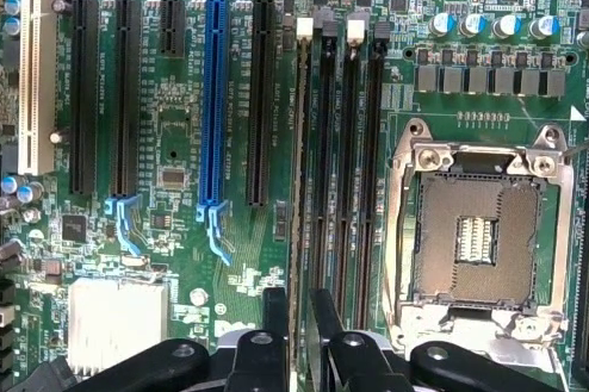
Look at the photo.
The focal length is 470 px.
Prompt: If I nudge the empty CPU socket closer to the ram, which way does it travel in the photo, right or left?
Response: Left

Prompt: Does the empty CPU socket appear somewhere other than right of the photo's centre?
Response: No

